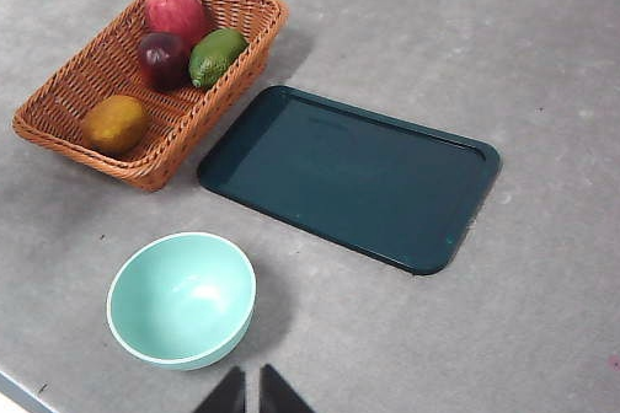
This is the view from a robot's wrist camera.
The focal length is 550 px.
[INFO] the green fruit near 222,44 longest visible dimension: 75 mm
